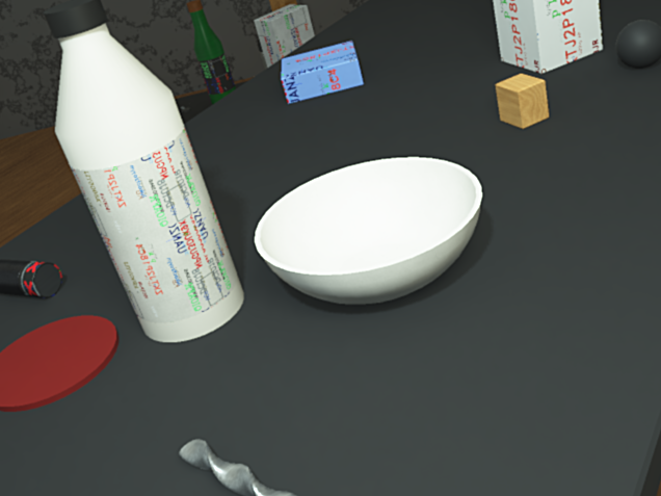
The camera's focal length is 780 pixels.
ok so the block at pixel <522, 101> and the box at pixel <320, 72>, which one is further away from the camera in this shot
The box
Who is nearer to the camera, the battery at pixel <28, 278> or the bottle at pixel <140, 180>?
The bottle
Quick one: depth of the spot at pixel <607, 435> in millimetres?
334 millimeters
